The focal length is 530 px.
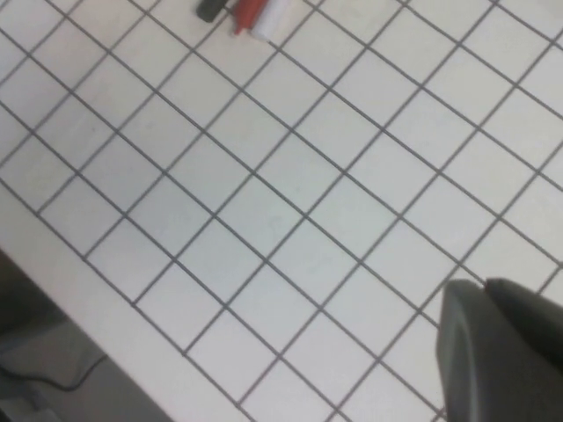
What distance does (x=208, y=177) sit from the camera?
0.370 metres

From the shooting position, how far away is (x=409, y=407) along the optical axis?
330 mm

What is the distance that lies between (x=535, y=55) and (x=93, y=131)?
1.025ft

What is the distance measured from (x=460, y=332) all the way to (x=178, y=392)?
0.937 ft

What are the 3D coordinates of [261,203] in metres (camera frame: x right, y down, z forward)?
(-0.009, -0.009, 0.363)

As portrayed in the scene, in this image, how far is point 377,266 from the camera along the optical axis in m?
0.348

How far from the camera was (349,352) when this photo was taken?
339mm

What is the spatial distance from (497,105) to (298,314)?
0.194 metres

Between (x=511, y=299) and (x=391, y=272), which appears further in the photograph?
(x=391, y=272)

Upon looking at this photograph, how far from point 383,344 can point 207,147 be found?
17.8 cm

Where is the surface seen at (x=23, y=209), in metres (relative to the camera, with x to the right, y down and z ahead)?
(-0.177, -0.005, 0.378)

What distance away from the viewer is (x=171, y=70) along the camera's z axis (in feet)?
1.273

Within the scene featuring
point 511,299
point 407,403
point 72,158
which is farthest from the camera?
point 72,158

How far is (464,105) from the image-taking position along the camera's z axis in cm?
36.4

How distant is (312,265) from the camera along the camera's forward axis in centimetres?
35.2

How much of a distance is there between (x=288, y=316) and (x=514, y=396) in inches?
11.25

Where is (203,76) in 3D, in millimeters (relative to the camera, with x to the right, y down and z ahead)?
(-51, -101, 385)

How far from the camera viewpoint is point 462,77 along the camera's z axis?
1.206 ft

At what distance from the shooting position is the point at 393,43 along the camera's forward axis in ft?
1.235

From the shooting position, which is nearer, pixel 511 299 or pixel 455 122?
pixel 511 299

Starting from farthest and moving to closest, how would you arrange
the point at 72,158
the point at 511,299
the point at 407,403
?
1. the point at 72,158
2. the point at 407,403
3. the point at 511,299

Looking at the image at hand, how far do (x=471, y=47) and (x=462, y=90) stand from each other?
0.032 m

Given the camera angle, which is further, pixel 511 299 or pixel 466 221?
pixel 466 221
